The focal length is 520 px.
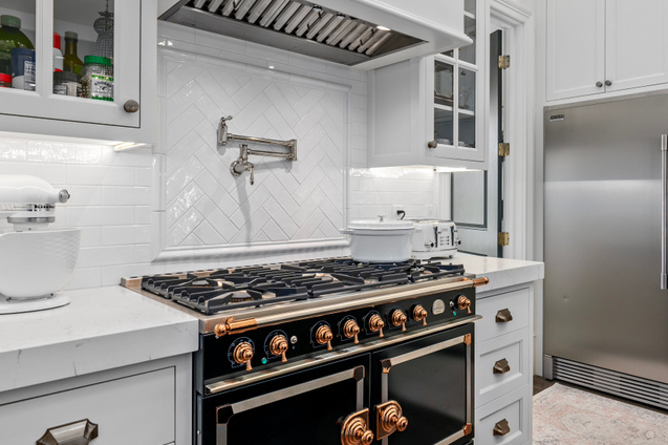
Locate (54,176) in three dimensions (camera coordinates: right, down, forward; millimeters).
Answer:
(-864, -146, 1713)

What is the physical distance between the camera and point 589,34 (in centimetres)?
301

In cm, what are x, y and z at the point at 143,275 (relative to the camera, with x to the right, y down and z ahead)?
(-66, 18, 190)

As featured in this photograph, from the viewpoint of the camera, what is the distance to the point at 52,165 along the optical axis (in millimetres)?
1708

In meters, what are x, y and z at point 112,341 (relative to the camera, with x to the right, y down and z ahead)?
(-0.46, 0.25, 1.17)

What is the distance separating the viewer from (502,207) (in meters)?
3.29

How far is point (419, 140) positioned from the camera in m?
2.28

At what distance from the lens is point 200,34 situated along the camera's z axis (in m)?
1.99

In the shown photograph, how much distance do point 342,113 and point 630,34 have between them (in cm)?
180

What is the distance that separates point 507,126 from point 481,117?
2.59 feet

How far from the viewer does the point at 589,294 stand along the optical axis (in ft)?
9.88

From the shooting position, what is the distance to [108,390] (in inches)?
46.8

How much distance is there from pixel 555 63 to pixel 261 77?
2.04m

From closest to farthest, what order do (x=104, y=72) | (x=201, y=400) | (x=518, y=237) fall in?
(x=201, y=400)
(x=104, y=72)
(x=518, y=237)

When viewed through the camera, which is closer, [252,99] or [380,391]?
[380,391]

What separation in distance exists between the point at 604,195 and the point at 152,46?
100 inches

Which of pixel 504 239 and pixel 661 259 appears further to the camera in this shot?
pixel 504 239

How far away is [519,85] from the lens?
3251 mm

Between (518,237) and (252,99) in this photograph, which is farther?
(518,237)

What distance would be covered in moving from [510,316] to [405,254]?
51 cm

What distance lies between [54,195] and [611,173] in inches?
109

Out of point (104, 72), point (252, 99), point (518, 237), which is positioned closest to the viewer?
point (104, 72)

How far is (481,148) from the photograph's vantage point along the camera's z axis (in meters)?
2.56
